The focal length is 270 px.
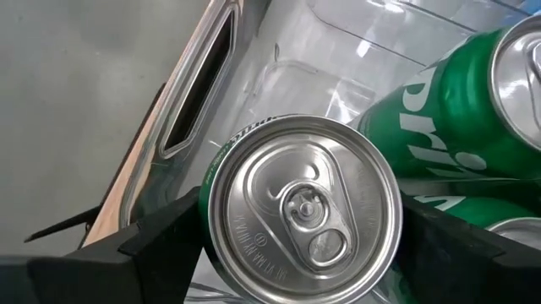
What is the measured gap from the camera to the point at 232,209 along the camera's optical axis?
85mm

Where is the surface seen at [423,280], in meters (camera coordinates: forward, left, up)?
(0.081, -0.045, -0.038)

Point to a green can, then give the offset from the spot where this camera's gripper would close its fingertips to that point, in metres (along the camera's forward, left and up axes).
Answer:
(302, 209), offset (-0.025, 0.001, 0.002)

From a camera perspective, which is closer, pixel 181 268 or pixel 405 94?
pixel 181 268

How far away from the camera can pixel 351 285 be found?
0.08 meters

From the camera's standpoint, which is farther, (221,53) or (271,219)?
(221,53)

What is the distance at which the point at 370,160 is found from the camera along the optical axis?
8.7cm

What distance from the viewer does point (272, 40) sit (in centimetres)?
23.2

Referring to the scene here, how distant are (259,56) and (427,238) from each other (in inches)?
7.61

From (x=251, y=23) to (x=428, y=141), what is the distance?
17.0 cm

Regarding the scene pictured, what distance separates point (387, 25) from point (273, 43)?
0.10m

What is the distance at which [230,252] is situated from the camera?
8.2cm

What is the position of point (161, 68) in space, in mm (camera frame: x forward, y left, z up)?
(222, 90, 70)

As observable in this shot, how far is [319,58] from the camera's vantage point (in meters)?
0.23

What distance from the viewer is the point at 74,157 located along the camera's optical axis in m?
0.21

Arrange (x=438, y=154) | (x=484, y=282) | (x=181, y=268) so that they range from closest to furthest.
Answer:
(x=484, y=282), (x=181, y=268), (x=438, y=154)

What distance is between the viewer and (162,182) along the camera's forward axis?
206mm
